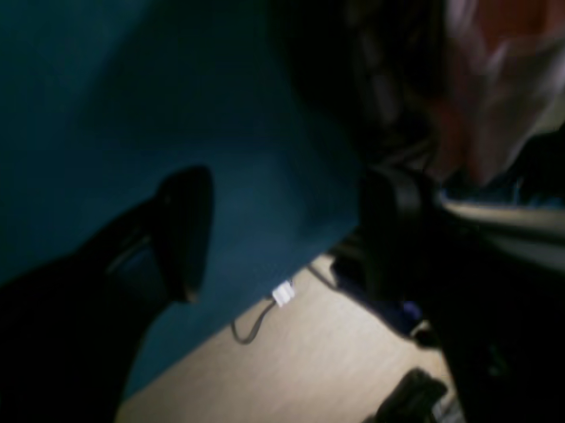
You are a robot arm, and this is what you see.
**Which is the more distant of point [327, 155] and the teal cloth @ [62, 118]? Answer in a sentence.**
Point [327, 155] is deeper.

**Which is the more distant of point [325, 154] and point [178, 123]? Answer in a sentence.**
Point [325, 154] is deeper.

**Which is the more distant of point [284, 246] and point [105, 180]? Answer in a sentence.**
Point [284, 246] is deeper.

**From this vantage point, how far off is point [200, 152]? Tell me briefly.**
4.9in, roughly.

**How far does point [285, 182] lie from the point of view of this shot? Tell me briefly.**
Looks like 5.7in.

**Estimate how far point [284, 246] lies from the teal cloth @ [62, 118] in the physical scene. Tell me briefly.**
approx 3.8in

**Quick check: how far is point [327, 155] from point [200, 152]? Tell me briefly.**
Somewhere around 2.3in.

